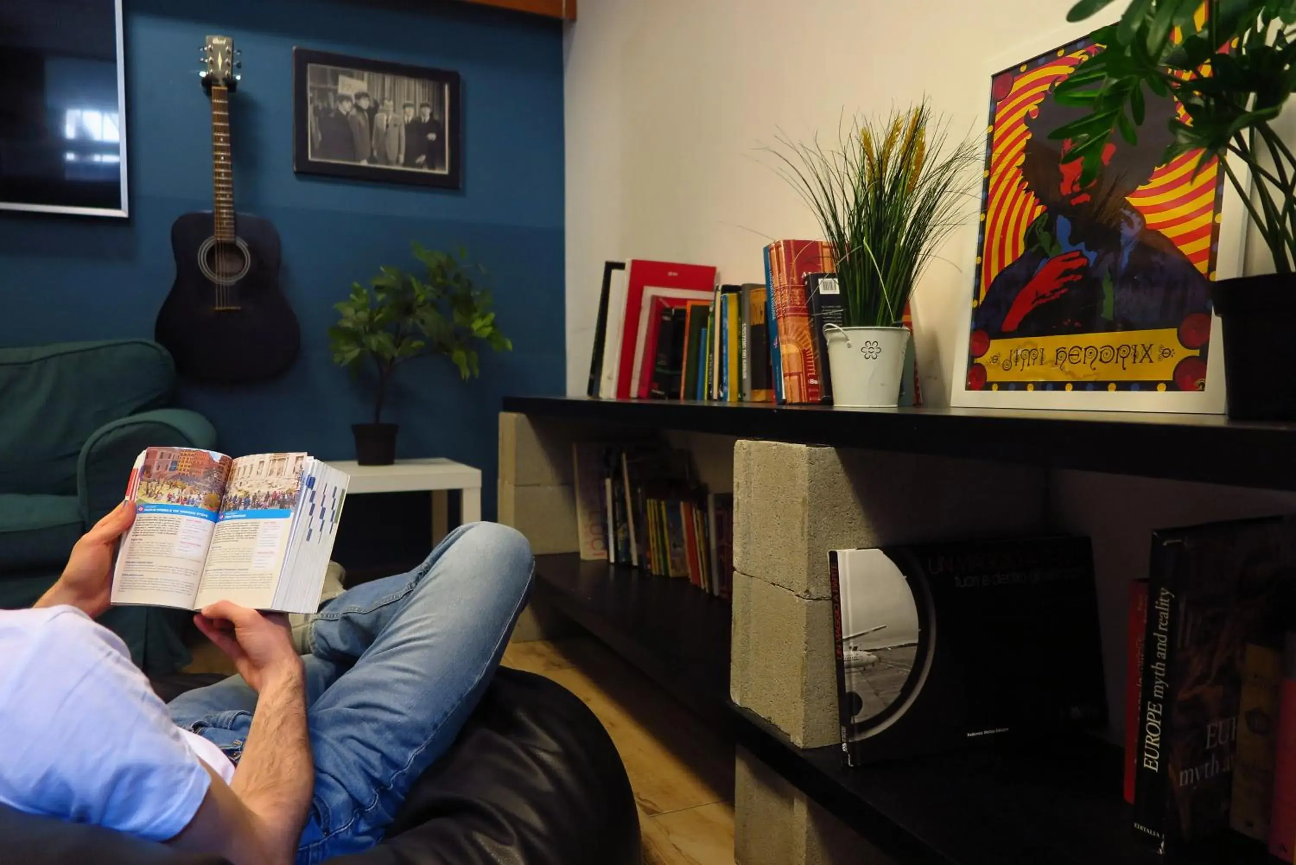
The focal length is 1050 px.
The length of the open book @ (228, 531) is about 27 cm.
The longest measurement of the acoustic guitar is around 90 cm.
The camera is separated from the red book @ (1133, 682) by 121 cm.
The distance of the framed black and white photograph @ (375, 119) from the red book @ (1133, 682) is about 255 cm.
